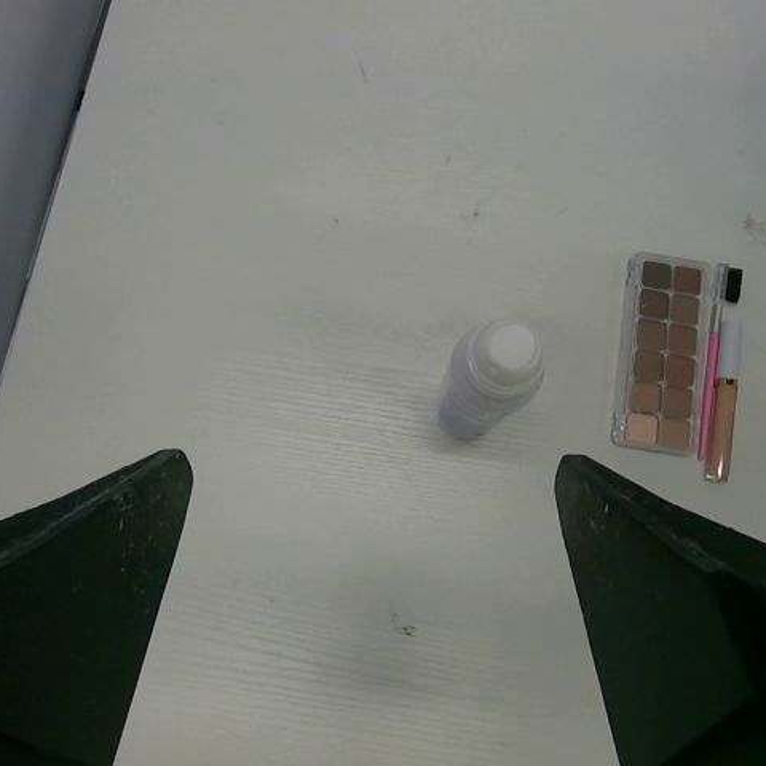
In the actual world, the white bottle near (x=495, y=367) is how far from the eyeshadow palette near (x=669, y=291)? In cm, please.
23 cm
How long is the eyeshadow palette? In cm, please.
13 cm
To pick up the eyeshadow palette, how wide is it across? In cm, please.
5 cm
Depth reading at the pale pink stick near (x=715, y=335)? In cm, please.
41 cm
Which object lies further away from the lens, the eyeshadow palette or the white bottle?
the eyeshadow palette
